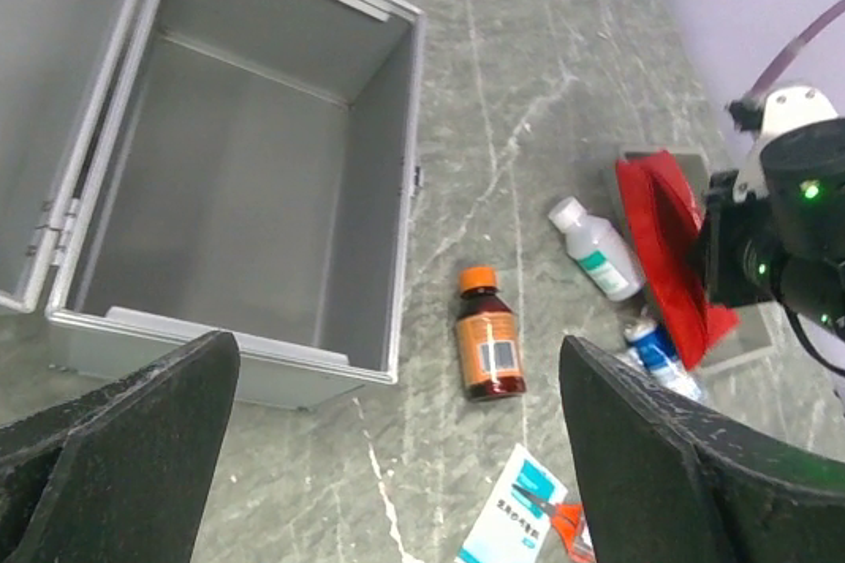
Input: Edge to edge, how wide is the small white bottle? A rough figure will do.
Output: 5 cm
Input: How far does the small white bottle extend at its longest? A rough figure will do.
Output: 11 cm
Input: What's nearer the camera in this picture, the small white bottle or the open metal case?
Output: the open metal case
